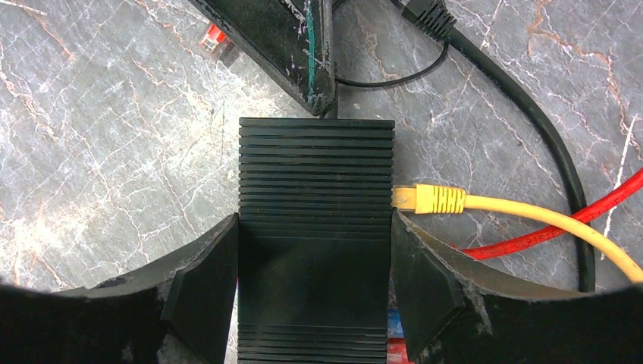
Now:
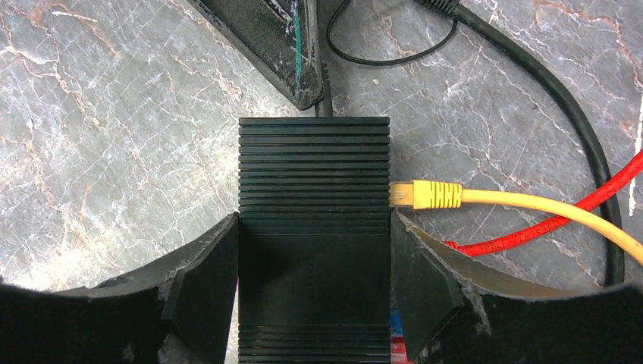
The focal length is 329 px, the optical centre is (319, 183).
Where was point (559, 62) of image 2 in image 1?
[548, 98]
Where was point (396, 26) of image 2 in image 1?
[381, 46]
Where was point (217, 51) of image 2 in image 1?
[186, 61]
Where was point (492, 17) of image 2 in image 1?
[483, 44]
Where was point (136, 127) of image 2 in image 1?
[96, 140]
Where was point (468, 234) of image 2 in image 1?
hidden
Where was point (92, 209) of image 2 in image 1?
[49, 227]
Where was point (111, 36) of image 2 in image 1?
[64, 34]
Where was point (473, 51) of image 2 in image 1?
[461, 80]
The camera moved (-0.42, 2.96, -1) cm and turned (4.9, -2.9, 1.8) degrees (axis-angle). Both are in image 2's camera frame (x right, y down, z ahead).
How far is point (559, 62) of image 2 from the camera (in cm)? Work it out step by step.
In image 1: (548, 98)
Lens distortion: small
Corrected for the turn = (548, 98) rotated by (-4.9, 2.9, -1.8) degrees = (566, 117)
Shift in y = 117 - 62 = 55 px
Pixels from centre = 117 - 183 = -66 px
Depth = (focal length · move down - pixels from centre · move ahead) / shift = (329 · 2.96 - (-66) · (-1)) / 55 = (973.84 - 66) / 55 = 907.84 / 55 = 16.5 cm
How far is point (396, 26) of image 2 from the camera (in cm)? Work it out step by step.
In image 1: (381, 46)
Lens distortion: small
Corrected for the turn = (381, 46) rotated by (-4.9, 2.9, -1.8) degrees = (392, 75)
Shift in y = 75 - 26 = 49 px
Pixels from centre = 75 - 183 = -108 px
Depth = (focal length · move down - pixels from centre · move ahead) / shift = (329 · 2.96 - (-108) · (-1)) / 49 = (973.84 - 108) / 49 = 865.84 / 49 = 17.7 cm
